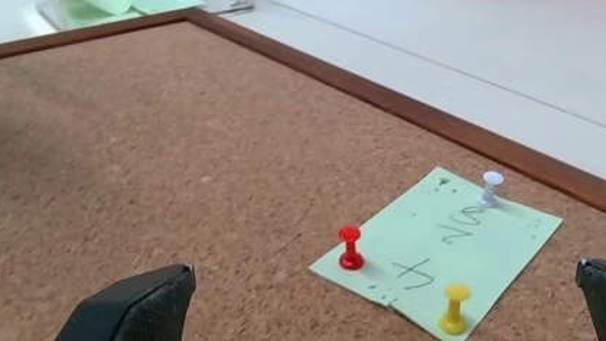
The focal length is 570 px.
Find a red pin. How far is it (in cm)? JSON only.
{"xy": [349, 247], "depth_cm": 16.8}
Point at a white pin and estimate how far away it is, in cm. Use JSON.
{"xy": [491, 187], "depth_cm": 19.8}
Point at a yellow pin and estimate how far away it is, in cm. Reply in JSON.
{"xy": [453, 308], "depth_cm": 14.9}
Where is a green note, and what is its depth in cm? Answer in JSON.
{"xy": [439, 249], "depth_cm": 18.0}
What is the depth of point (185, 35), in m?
0.35
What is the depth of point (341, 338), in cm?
15.0
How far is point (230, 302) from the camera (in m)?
0.16
